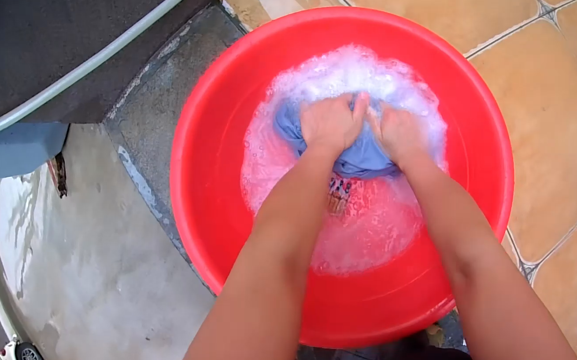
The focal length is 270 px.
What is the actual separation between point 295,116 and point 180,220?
0.245 meters

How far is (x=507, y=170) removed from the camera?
29.1 cm

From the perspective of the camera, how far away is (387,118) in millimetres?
403

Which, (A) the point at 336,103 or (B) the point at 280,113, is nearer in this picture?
(A) the point at 336,103

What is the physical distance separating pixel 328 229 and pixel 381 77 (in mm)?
279

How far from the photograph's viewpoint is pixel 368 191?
0.462 m

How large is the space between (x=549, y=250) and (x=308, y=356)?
640 millimetres

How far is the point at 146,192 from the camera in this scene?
56.0 centimetres

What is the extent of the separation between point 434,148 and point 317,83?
234 mm

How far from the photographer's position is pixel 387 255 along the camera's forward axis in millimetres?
456

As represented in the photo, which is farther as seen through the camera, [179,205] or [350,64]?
[350,64]

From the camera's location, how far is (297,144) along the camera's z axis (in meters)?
0.447

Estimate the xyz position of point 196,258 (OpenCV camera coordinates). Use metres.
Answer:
(-0.135, 0.107, 0.360)

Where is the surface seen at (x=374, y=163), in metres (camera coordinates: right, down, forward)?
(0.137, -0.028, 0.418)

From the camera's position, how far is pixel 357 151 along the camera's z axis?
41.6 cm

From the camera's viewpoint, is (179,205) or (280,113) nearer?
(179,205)

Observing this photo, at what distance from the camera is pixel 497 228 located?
0.301 m

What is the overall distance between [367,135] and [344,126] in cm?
4.6

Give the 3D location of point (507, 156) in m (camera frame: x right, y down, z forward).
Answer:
(0.306, -0.046, 0.290)

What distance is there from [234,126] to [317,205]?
21.6 centimetres

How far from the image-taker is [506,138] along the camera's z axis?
29.0 cm
